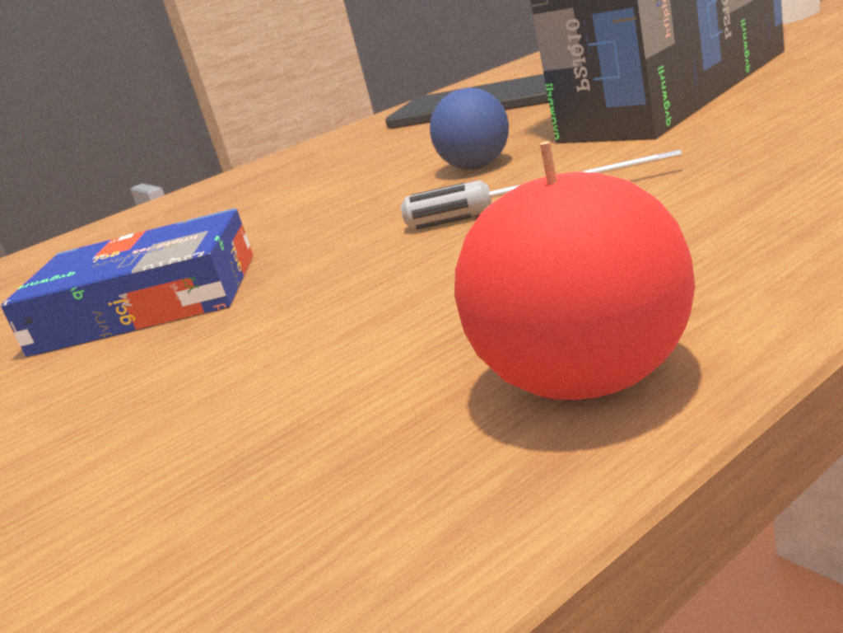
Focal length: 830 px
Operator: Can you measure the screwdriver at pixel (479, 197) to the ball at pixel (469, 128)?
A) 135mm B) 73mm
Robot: B
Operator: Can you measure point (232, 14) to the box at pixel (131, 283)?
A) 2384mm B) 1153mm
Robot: A
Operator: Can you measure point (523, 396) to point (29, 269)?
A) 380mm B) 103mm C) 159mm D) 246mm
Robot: A
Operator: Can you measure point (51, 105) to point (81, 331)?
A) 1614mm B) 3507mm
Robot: B
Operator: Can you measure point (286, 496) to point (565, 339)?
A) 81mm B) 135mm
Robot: A
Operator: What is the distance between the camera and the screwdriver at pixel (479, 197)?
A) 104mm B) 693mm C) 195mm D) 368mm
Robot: D
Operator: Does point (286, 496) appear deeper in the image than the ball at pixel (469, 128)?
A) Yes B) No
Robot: B
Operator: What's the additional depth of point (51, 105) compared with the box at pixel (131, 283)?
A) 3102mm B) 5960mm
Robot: A
